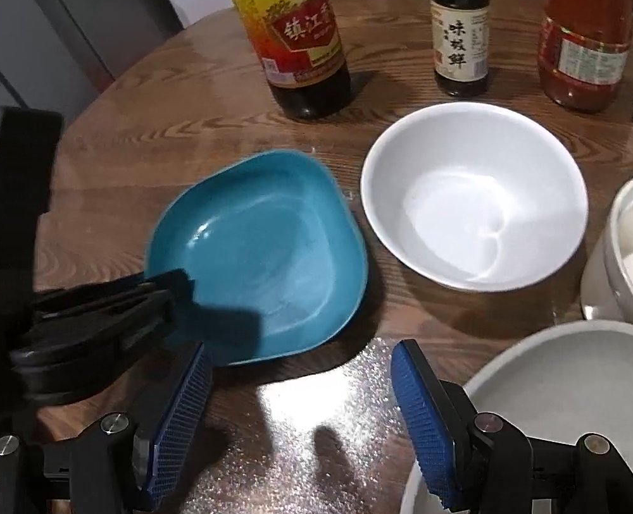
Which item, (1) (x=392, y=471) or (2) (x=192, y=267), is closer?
(1) (x=392, y=471)

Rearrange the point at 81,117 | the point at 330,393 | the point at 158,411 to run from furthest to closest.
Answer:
the point at 81,117 → the point at 330,393 → the point at 158,411

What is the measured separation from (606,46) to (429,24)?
0.195 m

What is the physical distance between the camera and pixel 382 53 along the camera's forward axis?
1.036 feet

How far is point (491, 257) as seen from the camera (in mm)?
197

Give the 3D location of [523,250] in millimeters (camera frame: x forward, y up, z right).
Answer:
(183, 3, 108)

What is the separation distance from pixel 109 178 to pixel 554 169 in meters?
0.348

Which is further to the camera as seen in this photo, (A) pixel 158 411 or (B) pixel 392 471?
(B) pixel 392 471

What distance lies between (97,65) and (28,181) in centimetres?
110.3

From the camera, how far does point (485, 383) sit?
122mm

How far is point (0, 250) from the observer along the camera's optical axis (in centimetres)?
8.8

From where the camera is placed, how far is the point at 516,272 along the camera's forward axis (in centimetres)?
17.2

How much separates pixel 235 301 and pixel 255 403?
5.9 centimetres

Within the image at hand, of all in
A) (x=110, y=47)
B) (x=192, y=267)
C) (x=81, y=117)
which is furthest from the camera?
(x=110, y=47)

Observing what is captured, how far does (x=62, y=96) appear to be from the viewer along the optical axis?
0.950 m

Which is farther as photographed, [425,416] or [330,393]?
[330,393]

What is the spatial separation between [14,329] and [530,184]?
9.50 inches

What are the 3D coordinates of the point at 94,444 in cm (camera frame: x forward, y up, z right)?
(6.5, -4.0, -4.6)

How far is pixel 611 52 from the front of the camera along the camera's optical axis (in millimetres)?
177

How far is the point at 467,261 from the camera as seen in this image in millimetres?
201

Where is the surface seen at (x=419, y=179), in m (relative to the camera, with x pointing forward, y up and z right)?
(0.219, 0.045, 0.061)

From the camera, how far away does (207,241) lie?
0.798 feet

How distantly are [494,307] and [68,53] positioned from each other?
1140mm
